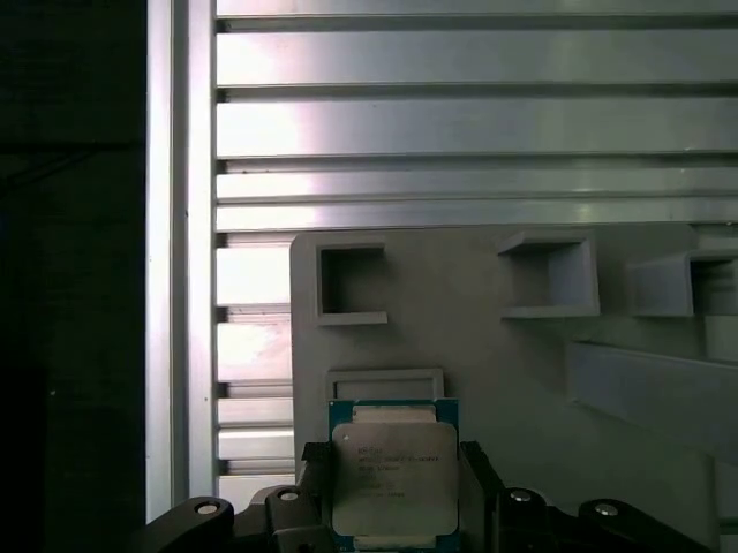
Query: The cpu at x=392, y=477 is how far from the camera? A rough figure will do. Write numbers in words.
Result: One hundred fifty-one millimetres
Query: Could you work out the distance between pixel x=546, y=410 and the cpu at x=392, y=477? A rough figure will do. Write numbers in words.
Result: One hundred nineteen millimetres
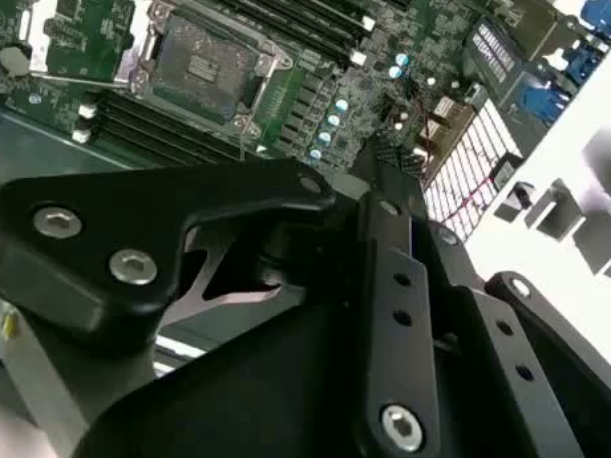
Query: Pixel x=75, y=424 is how far from the camera? A rough figure will do. Write numbers in words.
Result: Sixty-eight millimetres
Query: Could you work out the distance between the socket at x=206, y=56 and pixel x=450, y=185? A rough figure will do. Write numbers in words.
Result: One hundred seventy-six millimetres
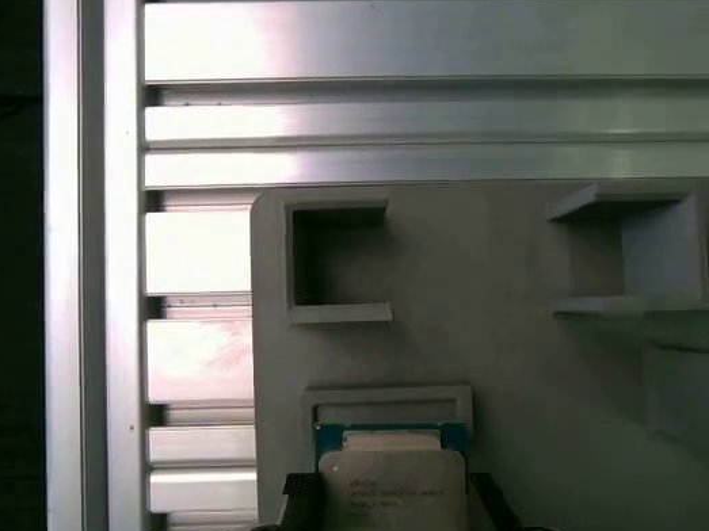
Query: The grey tray at x=580, y=400 is how far from the camera? A rough figure will do. Write numbers in words.
Result: One hundred ninety-two millimetres
Query: Could you work out the distance between pixel x=426, y=423 and pixel x=140, y=255? A rough figure will do. Write numbers in words.
Result: One hundred twenty-one millimetres
